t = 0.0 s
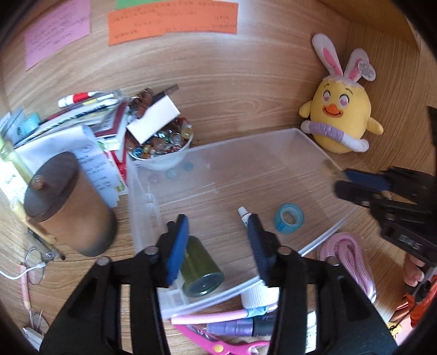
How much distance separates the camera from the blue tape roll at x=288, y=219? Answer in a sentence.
Looking through the camera, the blue tape roll at x=288, y=219 is about 211 millimetres away.
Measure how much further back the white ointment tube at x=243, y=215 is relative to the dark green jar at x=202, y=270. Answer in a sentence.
The difference in camera distance, the white ointment tube at x=243, y=215 minus the dark green jar at x=202, y=270, is 82 millimetres.
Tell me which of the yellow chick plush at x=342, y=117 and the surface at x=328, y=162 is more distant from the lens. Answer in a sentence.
Checking the yellow chick plush at x=342, y=117 against the surface at x=328, y=162, the farther from the camera turns out to be the yellow chick plush at x=342, y=117.
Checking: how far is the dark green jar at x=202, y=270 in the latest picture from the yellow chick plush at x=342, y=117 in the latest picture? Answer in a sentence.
The Euclidean distance from the dark green jar at x=202, y=270 in the latest picture to the yellow chick plush at x=342, y=117 in the latest picture measures 350 millimetres.
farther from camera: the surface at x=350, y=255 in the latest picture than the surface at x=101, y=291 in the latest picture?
Yes.
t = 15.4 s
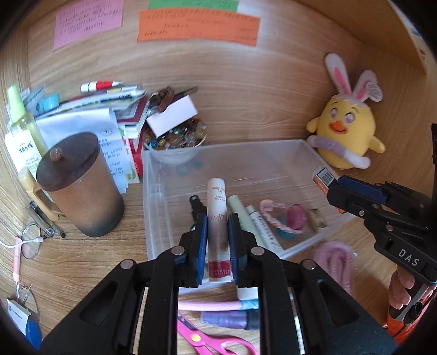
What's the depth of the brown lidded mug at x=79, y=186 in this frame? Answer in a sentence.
From the viewpoint of this photo, the brown lidded mug at x=79, y=186 is 120 millimetres away.
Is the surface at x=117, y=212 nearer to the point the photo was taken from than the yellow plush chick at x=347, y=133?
Yes.
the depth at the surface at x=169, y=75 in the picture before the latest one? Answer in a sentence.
Measured from the camera, the surface at x=169, y=75 in the picture before the latest one is 232 millimetres away.
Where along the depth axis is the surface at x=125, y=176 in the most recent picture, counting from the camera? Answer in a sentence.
The camera sees the surface at x=125, y=176 in the most recent picture at a depth of 238 millimetres.
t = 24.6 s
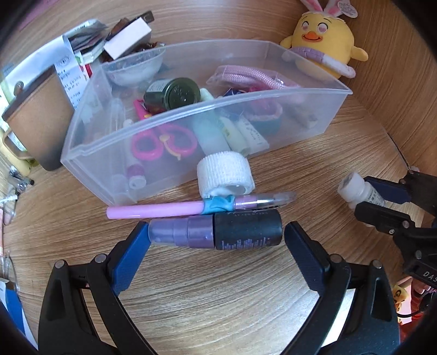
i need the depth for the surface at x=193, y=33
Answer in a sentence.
Measured from the camera, the surface at x=193, y=33 is 237 millimetres away.
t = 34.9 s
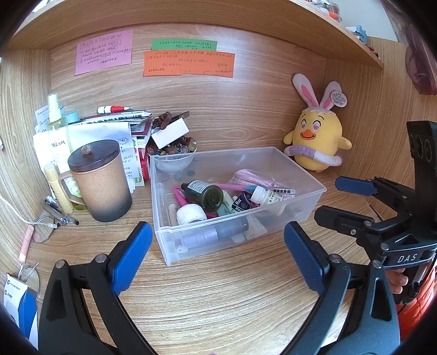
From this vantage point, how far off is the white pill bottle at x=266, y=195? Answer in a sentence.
Relative to the camera, the white pill bottle at x=266, y=195 sits at a depth of 230 millimetres.
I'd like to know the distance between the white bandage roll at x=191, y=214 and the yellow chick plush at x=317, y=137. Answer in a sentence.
Measured point to point, the white bandage roll at x=191, y=214 and the yellow chick plush at x=317, y=137 are 353 millimetres apart.
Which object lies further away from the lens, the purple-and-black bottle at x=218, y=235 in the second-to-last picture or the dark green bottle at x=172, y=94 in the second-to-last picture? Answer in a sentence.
Of the purple-and-black bottle at x=218, y=235 in the second-to-last picture and the dark green bottle at x=172, y=94 in the second-to-last picture, the more remote from the camera is the dark green bottle.
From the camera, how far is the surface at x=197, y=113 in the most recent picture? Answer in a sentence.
From the lens, the surface at x=197, y=113 in the most recent picture is about 383 millimetres away.
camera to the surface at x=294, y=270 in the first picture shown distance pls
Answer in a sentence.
From where the picture was taken, the surface at x=294, y=270 in the first picture shown is about 61 millimetres away.
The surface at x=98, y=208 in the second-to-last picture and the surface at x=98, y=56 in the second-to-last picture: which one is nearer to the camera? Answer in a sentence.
Looking at the surface at x=98, y=208 in the second-to-last picture and the surface at x=98, y=56 in the second-to-last picture, what sits nearer the lens is the surface at x=98, y=208 in the second-to-last picture.
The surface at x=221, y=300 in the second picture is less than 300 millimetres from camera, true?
Yes.
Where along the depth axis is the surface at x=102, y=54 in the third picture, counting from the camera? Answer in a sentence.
Relative to the camera, the surface at x=102, y=54 in the third picture sits at a depth of 158 millimetres.
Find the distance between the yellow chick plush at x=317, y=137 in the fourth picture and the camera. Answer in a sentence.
The yellow chick plush at x=317, y=137 in the fourth picture lies at roughly 361 millimetres from the camera.
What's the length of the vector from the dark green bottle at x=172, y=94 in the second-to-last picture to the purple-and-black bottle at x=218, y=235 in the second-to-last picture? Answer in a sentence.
A string stretched from the dark green bottle at x=172, y=94 in the second-to-last picture to the purple-and-black bottle at x=218, y=235 in the second-to-last picture would measure 122 millimetres.
